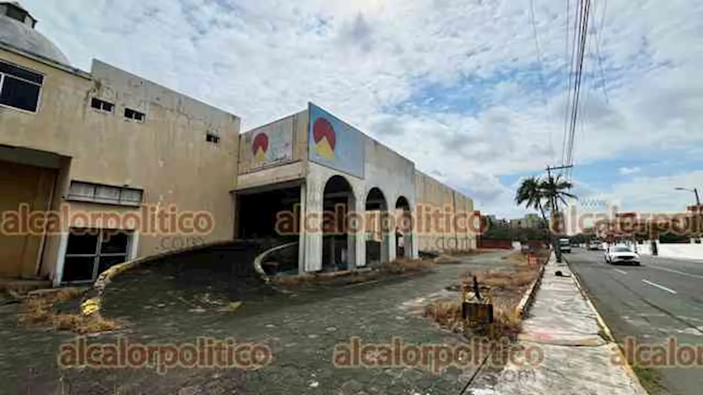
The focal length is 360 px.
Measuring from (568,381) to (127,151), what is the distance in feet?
52.6

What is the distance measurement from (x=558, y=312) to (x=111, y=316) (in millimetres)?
10331

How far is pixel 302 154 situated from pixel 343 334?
10290 millimetres

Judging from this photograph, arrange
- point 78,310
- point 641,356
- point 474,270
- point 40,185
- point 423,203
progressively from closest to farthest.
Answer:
point 641,356, point 78,310, point 40,185, point 474,270, point 423,203

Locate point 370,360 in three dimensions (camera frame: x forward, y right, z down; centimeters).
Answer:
(518, 28, 237)

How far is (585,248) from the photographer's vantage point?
74.6 m

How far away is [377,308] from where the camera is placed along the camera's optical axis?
30.4 ft

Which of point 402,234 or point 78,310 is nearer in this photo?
point 78,310

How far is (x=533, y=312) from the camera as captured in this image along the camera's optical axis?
28.2 feet

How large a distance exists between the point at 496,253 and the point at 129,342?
4166 cm

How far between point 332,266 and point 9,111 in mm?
14009

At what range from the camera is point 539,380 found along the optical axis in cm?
442

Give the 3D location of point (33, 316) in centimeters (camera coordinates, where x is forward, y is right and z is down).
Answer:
(788, -702, 264)

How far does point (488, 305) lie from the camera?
6.65 metres

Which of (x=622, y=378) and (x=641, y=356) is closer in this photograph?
(x=622, y=378)

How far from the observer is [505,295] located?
10.8m

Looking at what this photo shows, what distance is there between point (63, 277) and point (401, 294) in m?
11.8

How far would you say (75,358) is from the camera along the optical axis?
17.3 ft

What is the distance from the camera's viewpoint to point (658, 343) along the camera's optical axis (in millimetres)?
6105

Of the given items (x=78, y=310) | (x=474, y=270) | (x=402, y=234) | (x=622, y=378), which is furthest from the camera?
(x=402, y=234)

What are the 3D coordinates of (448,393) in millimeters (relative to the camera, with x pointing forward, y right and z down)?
(4047, 1100, 2223)

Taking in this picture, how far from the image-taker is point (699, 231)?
44.2m
